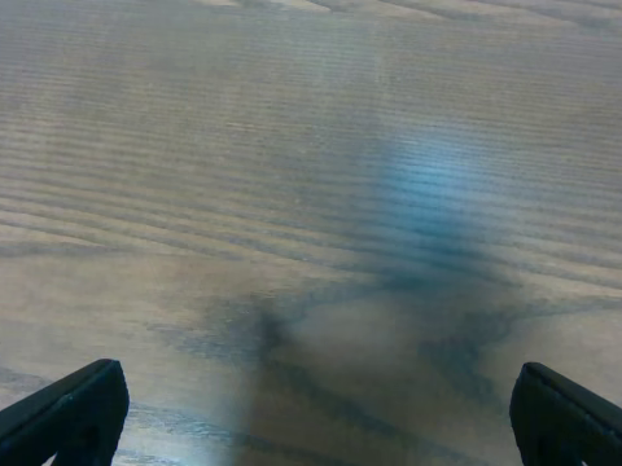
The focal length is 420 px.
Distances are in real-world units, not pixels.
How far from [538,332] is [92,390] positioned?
0.175 m

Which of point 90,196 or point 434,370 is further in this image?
point 90,196

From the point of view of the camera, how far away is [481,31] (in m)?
0.262

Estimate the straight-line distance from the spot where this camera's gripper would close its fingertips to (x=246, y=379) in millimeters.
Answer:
92

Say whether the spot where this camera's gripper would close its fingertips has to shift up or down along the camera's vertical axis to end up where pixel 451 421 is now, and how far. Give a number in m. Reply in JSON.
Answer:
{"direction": "down", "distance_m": 0.042}

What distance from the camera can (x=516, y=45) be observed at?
0.841ft

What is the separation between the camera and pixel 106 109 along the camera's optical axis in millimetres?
244

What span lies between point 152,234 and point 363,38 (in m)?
0.175

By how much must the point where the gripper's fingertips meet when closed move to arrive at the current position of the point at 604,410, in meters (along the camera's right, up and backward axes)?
(0.049, 0.004, 0.026)

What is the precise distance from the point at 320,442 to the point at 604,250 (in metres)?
0.158

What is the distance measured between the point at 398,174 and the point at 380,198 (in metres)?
0.018

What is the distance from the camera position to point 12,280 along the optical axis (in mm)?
200

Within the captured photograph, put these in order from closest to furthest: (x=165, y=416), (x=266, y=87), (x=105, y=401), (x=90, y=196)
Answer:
(x=105, y=401) < (x=165, y=416) < (x=90, y=196) < (x=266, y=87)

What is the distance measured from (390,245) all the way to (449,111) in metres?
0.090

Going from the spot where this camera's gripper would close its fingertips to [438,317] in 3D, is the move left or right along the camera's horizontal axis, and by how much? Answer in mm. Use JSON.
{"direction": "right", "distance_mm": 57}

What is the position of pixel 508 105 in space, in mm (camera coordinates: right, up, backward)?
(112, 73, -237)

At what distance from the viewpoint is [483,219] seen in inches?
8.13

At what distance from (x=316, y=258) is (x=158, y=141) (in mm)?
112

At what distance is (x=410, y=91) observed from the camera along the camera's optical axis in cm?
24.3

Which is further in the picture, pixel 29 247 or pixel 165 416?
pixel 29 247

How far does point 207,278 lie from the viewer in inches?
7.79

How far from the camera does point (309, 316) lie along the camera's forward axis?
7.43 inches

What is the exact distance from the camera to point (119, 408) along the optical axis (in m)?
0.094

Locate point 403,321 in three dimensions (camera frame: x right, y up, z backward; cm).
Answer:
(4.1, -3.9, -18.6)

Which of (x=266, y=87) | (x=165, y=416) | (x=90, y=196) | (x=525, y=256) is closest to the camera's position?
(x=165, y=416)

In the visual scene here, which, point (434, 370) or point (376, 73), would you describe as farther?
point (376, 73)

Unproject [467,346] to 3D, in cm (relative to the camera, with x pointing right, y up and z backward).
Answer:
(6.7, -4.9, -18.1)
